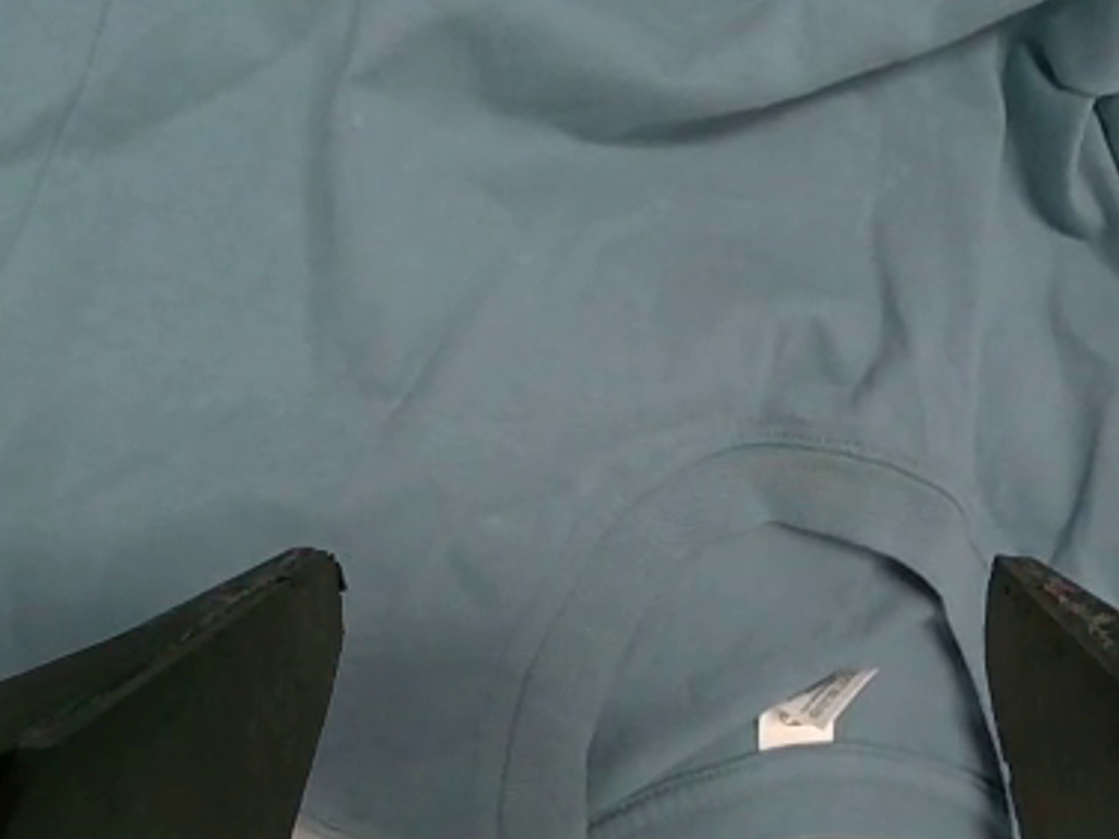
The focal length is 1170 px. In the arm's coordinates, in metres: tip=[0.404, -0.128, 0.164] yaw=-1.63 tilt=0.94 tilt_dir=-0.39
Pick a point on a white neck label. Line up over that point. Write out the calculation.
White neck label: at (810, 706)
Where the gripper would land: (451, 512)
Offset right in the picture ~ 0.097 m
Offset up in the picture ~ -0.055 m
Picture right, in the arm's axes = (cos(yaw), sin(yaw)) = (cos(-1.63), sin(-1.63)) = (-0.059, -0.998)
Picture up, in the arm's axes = (-sin(yaw), cos(yaw)) = (0.998, -0.059)
Move = offset right * picture right + offset up * picture up = 0.097 * (-0.059, -0.998) + (-0.055) * (0.998, -0.059) = (-0.061, -0.094) m
New position = tip + move = (0.404, -0.128) + (-0.061, -0.094) = (0.343, -0.222) m
Distance to move = sqrt((-0.061)**2 + (-0.094)**2) = 0.112 m
Lined up to begin with (within 0.02 m)? 0.112 >= 0.02, so no
